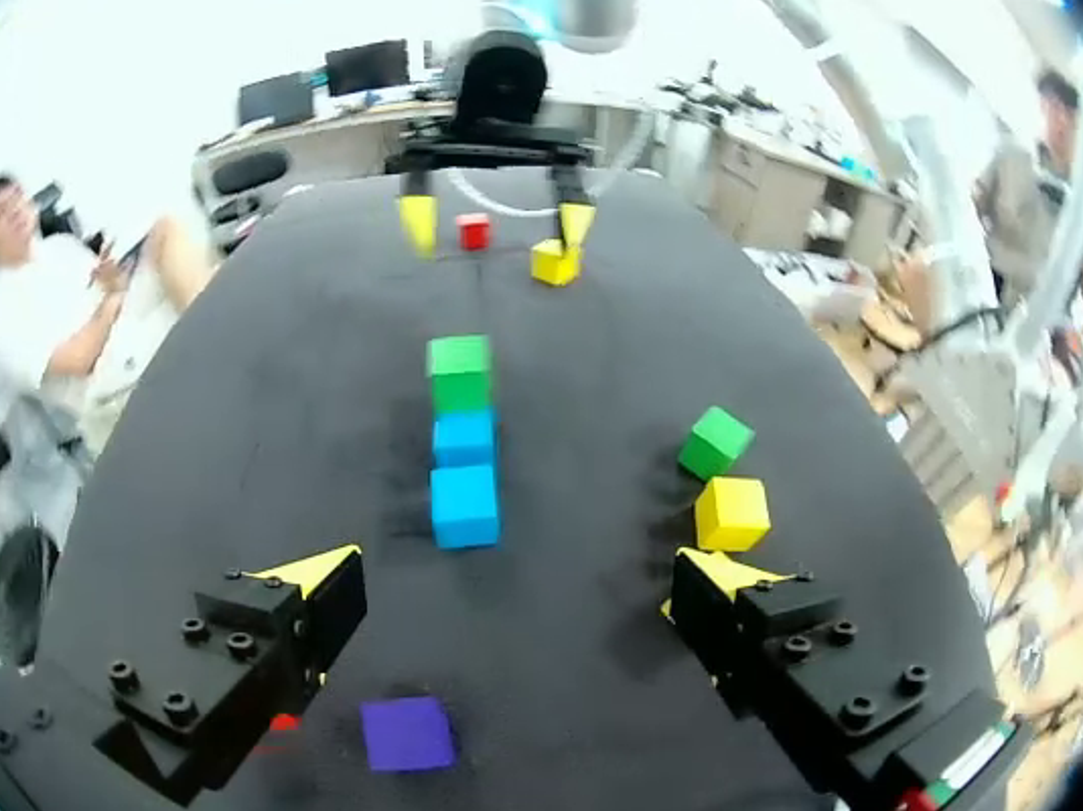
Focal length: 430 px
A mislabeled point sits on the yellow cube at 733,520 although it was supposed to mark the purple cube at 408,732. Is the mistake an offset to the left or right? -> right
Using a camera frame where z increases straight out from the lens, is the z value of the blue cube at 463,491 smaller than that of the purple cube at 408,732? -> no
For a time-of-flight sensor at the lens, would the blue cube at 463,491 or the purple cube at 408,732 return its echo earlier? Answer the blue cube at 463,491 or the purple cube at 408,732. -> the purple cube
Which of the blue cube at 463,491 or the green cube at 720,438 would a right-to-left scan of the image pass over first? -> the green cube
If this photo were printed on thin paper and held up to a light, would the purple cube at 408,732 look to the right or left of the yellow cube at 733,520 when seen from the back? -> right
